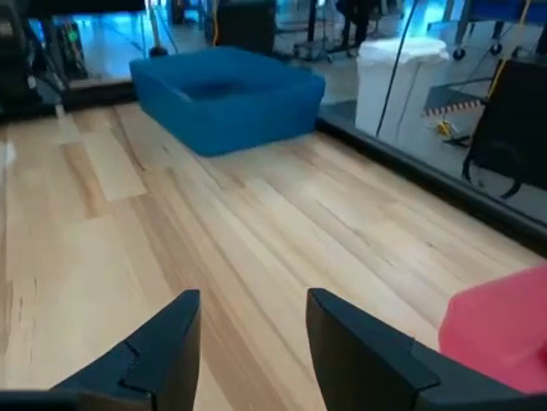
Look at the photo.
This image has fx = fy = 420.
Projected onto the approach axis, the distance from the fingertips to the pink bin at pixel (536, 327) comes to 106 millimeters.
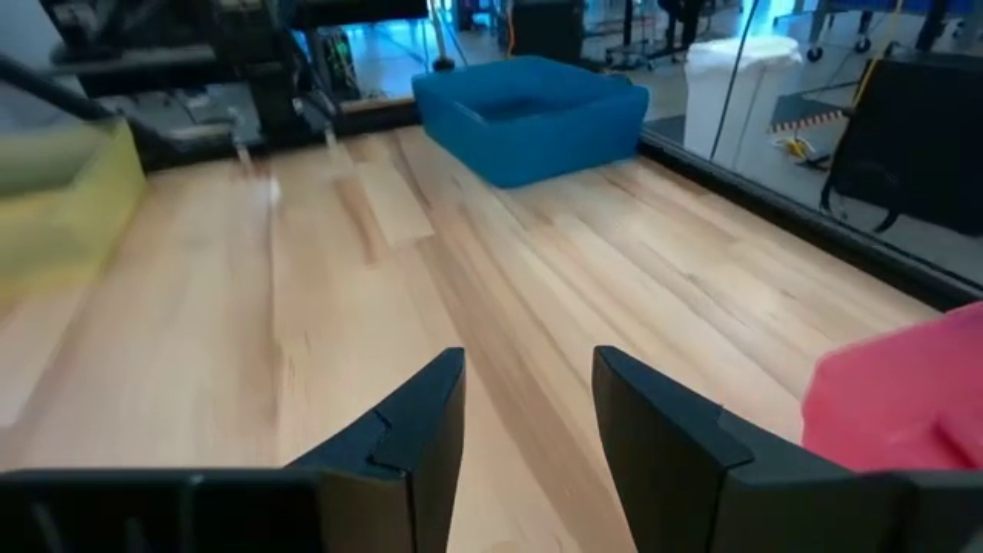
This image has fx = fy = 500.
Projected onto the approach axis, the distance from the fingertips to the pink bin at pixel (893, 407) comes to 90 millimeters.
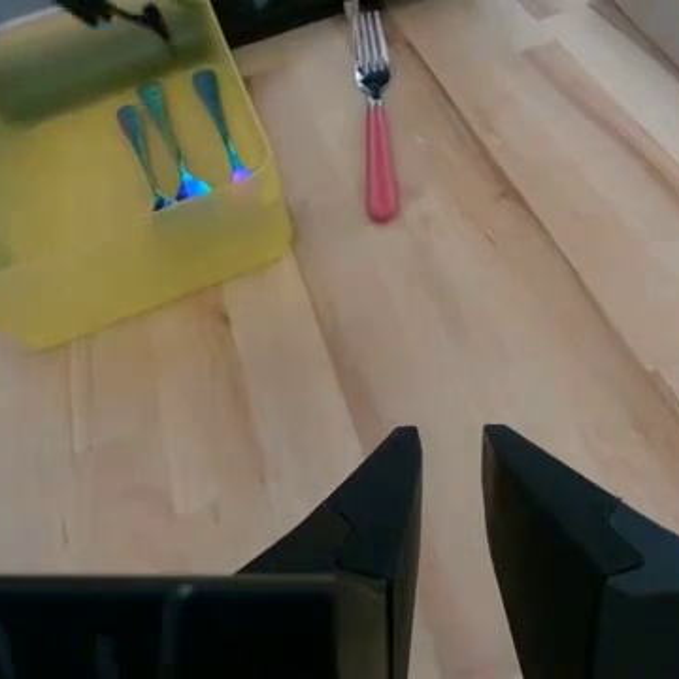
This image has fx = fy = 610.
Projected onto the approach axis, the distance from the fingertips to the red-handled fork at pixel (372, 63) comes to 403 millimeters.
